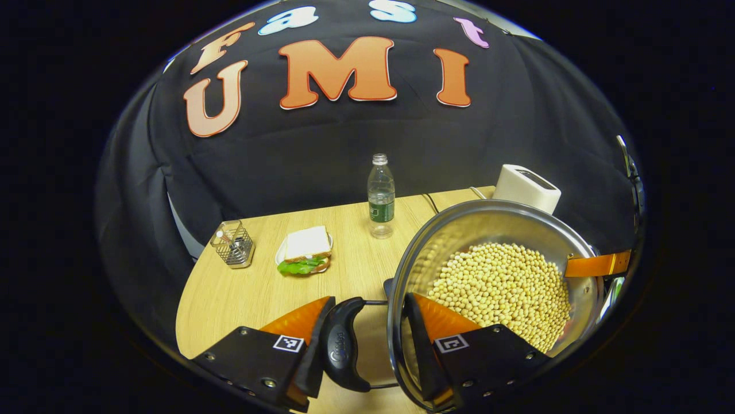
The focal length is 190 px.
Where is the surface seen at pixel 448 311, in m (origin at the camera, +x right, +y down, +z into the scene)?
(0.053, 0.075, 0.094)

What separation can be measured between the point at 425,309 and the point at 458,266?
101 mm

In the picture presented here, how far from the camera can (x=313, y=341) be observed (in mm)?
69

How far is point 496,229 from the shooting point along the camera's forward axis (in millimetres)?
189

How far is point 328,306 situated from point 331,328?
2.5cm

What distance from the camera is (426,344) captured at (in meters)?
0.064

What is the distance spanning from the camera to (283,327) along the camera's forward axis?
0.079 metres

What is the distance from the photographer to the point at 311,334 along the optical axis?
0.077m

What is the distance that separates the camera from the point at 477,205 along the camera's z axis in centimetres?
17.3

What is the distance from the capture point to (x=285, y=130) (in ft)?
1.338

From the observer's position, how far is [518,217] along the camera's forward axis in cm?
17.0

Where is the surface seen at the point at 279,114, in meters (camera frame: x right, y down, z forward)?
(-0.227, -0.284, 0.380)

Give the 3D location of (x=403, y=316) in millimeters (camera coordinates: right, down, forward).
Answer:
(27, 87, 110)

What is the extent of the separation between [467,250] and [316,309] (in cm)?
18.3

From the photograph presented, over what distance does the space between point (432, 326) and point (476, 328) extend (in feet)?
0.087

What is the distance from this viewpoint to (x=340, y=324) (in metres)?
0.096
